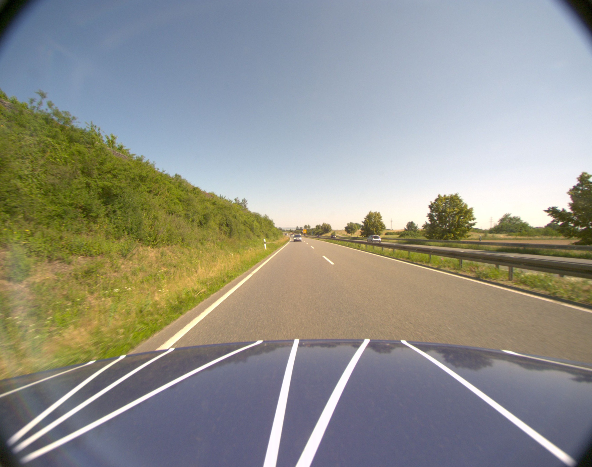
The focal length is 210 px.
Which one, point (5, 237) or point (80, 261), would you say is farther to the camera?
point (80, 261)

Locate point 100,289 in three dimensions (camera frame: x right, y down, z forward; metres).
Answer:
(-5.40, 1.47, 5.71)

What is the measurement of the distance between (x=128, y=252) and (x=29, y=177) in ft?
10.6

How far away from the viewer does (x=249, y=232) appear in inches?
1081

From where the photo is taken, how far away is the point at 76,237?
7.04m

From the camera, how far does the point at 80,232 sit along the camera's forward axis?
7184 mm

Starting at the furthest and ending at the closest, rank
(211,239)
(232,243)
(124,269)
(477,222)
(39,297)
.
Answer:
(477,222), (232,243), (211,239), (124,269), (39,297)

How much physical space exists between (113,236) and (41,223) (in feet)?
7.57

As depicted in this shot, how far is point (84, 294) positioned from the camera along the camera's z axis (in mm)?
5325

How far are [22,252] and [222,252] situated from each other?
35.6 feet

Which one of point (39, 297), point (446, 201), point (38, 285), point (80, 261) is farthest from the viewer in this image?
point (446, 201)

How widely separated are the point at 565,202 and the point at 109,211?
3162cm

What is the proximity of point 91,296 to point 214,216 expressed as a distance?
37.5 feet

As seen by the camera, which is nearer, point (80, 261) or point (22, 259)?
point (22, 259)

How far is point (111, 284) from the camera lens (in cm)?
624

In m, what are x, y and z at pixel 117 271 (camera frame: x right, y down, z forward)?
(-5.79, 1.15, 6.71)

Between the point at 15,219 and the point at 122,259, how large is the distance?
264cm

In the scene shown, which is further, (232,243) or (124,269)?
(232,243)

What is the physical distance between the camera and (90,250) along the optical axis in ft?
22.1

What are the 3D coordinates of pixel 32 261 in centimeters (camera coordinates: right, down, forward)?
(-669, 66, 527)

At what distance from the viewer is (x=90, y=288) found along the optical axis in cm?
559

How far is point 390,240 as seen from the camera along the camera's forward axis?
3853 centimetres

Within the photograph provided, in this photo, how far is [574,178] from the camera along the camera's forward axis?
15768 mm
